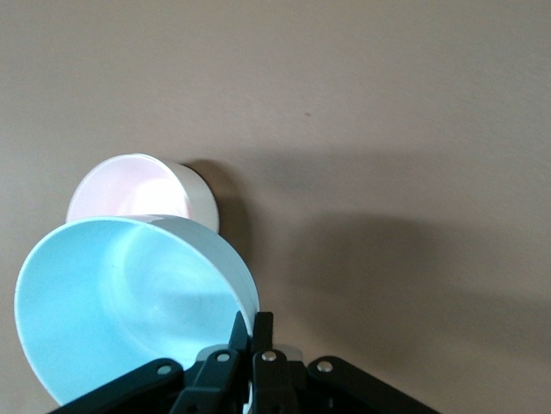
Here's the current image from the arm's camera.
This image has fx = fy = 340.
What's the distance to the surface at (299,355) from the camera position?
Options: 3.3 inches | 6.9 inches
6.9 inches
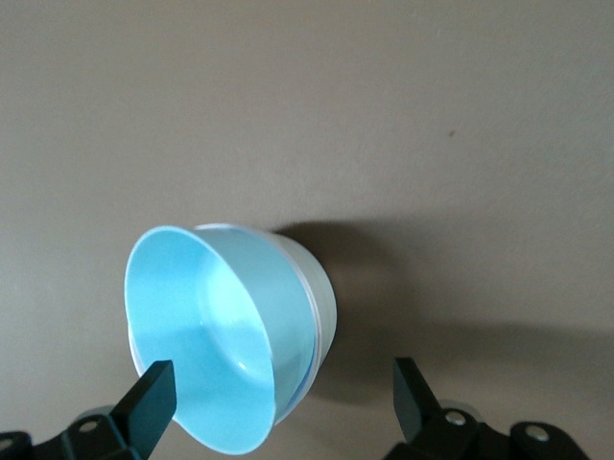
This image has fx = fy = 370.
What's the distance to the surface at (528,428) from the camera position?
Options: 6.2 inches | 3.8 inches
3.8 inches
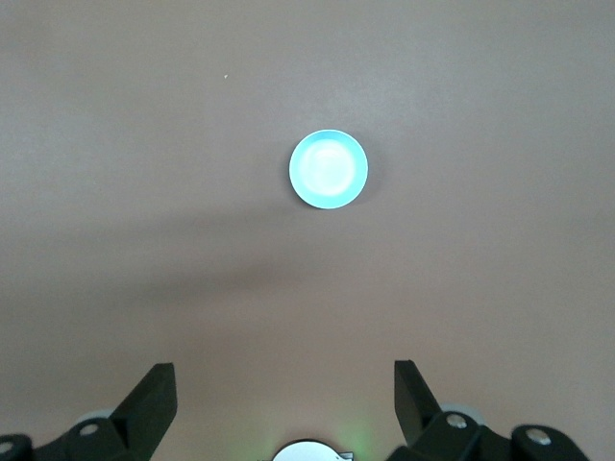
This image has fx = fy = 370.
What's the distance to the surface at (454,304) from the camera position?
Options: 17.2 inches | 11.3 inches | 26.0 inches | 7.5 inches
26.0 inches
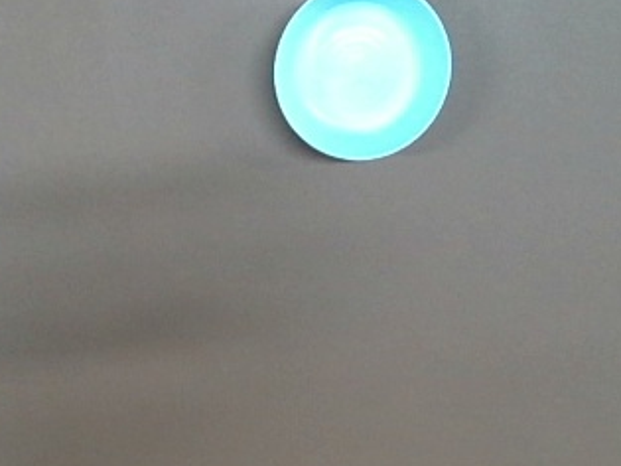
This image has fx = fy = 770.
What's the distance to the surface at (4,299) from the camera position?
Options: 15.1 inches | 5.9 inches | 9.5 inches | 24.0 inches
24.0 inches
